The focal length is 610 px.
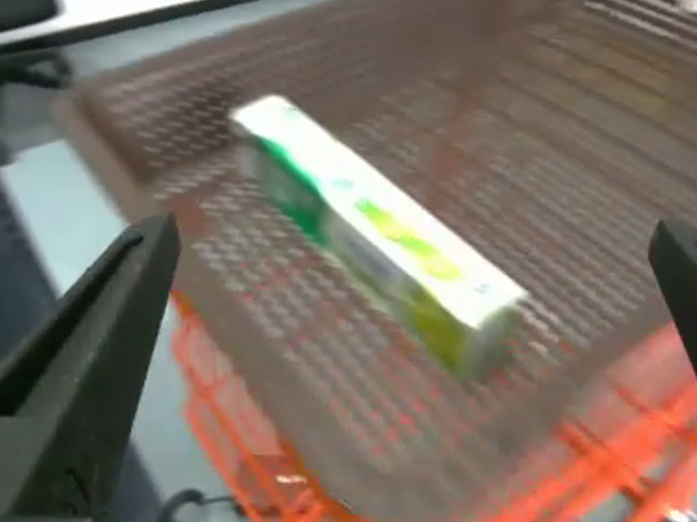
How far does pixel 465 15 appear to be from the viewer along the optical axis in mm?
519

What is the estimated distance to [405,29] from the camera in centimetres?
49.1

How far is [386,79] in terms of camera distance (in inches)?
19.59

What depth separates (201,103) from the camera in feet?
1.363

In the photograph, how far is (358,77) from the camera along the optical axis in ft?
1.582

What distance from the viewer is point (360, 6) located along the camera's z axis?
1.504 ft

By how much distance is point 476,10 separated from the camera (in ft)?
1.722

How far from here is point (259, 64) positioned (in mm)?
430

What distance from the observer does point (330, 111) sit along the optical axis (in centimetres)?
47.7
